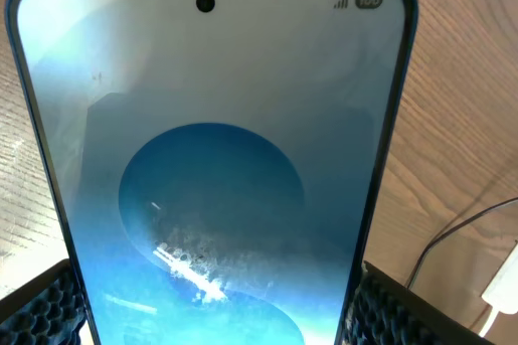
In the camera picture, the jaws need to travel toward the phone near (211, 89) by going up.
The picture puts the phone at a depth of 6.5 cm.
